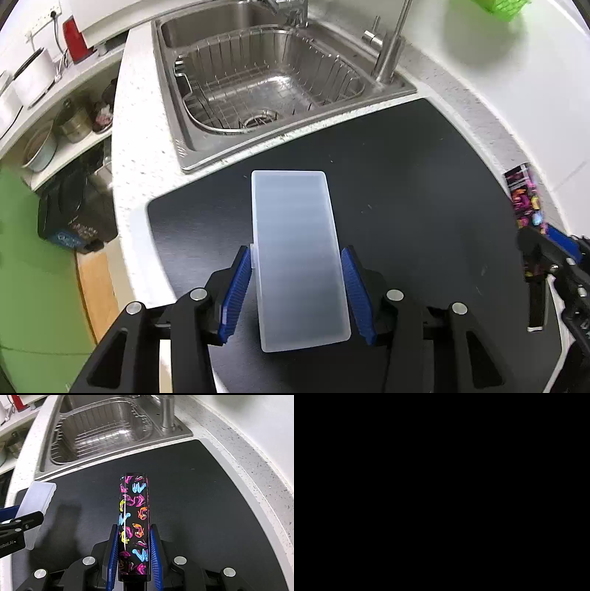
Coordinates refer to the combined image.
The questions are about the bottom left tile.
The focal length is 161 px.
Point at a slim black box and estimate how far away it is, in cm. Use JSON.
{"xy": [134, 520], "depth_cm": 11.0}
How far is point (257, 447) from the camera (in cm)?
23.2
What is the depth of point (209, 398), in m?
0.315
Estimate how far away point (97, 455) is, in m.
0.339
